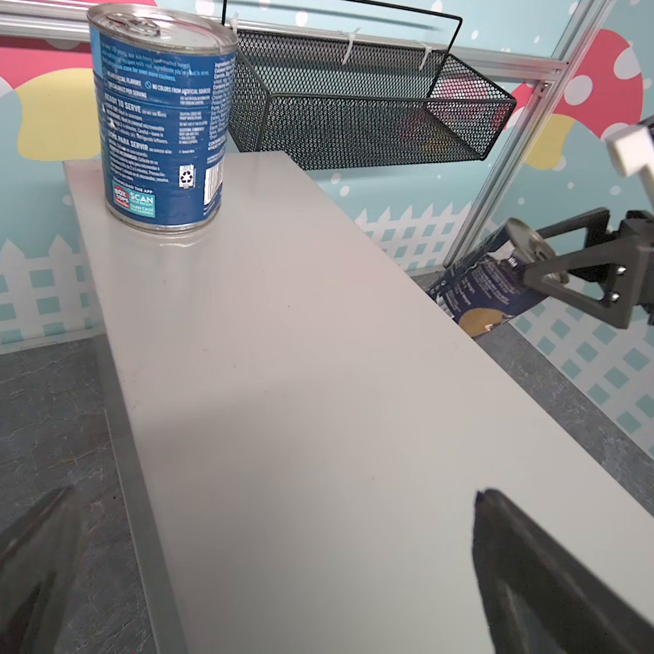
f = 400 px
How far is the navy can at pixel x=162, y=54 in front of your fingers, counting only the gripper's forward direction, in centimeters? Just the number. 17.5
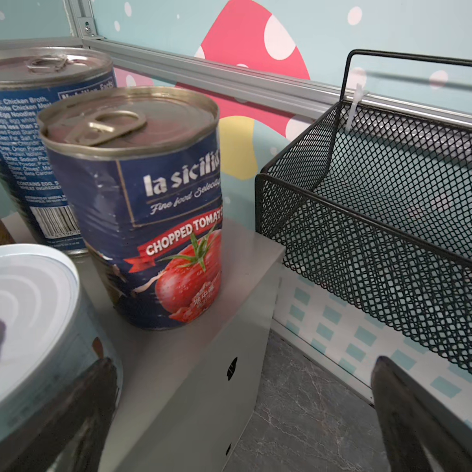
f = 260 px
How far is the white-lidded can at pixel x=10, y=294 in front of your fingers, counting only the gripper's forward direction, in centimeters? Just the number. 1.8
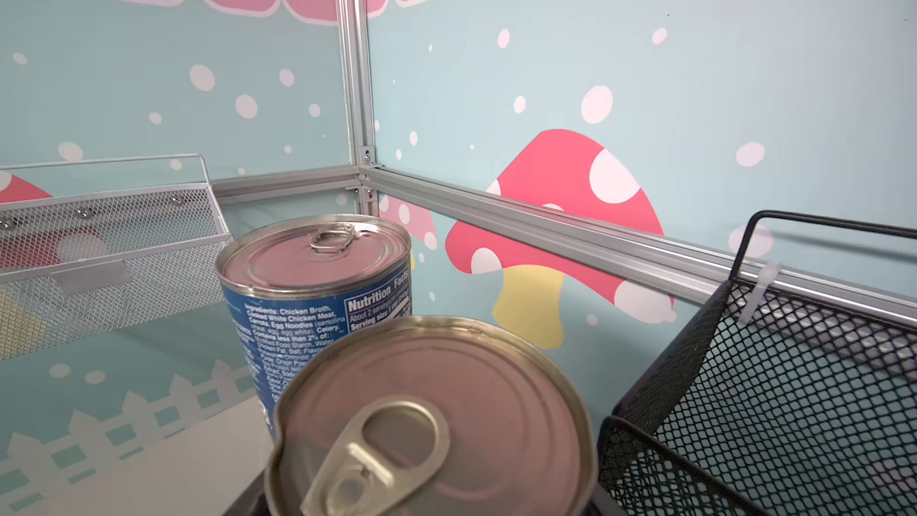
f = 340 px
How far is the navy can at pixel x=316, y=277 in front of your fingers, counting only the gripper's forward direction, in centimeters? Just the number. 5.7
